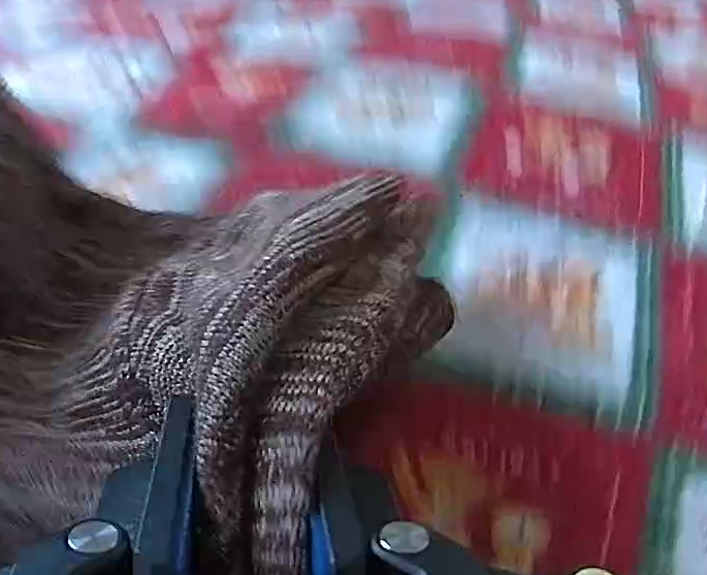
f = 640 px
- Depth to the spot at pixel [299, 523], please. Measure in inches.
= 3.5
- Depth to the spot at pixel [450, 443], please. Measure in inches.
= 6.9
- Depth to the spot at pixel [224, 395], please. Measure in inches.
= 4.2
- Depth to the spot at pixel [525, 72], please. Measure in inches.
= 13.6
- Depth to the spot at pixel [252, 185], please. Measure in inches.
= 10.4
- Depth to the spot at pixel [593, 211], please. Measure in inches.
= 9.9
